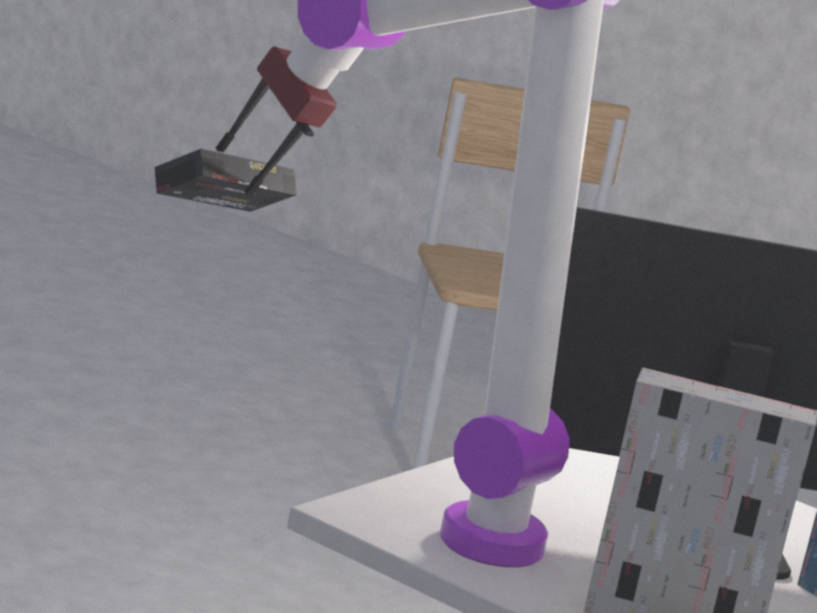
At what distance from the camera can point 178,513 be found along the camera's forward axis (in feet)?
12.854

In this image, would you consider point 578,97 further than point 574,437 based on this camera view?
No

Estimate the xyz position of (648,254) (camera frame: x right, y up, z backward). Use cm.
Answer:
(30.2, 6.6, -245.2)

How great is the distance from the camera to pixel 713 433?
218.1 centimetres

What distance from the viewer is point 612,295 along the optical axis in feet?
8.090

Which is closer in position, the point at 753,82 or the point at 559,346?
the point at 559,346

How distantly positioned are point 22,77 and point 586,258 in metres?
4.825

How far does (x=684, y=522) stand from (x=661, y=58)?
334.0 centimetres

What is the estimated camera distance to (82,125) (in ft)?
22.263

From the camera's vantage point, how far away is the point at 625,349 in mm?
2486

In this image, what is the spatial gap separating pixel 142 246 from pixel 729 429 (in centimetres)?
381.6

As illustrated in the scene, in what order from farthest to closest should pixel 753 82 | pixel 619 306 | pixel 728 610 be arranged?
pixel 753 82
pixel 619 306
pixel 728 610

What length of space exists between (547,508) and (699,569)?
392 millimetres

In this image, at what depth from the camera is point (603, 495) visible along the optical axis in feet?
8.773

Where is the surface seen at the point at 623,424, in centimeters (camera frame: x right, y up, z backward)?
(27.7, -15.2, -251.4)

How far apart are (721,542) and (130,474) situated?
2084 mm

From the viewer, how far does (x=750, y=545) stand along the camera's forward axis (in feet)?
7.220

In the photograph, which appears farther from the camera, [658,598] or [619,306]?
[619,306]

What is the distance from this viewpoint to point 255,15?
20.543 feet

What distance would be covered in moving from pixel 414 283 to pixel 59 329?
1412 mm

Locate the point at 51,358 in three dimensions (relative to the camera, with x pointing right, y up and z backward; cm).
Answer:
(-85.5, -12.5, -467.7)

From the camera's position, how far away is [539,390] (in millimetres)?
2338

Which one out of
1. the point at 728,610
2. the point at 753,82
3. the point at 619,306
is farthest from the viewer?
the point at 753,82
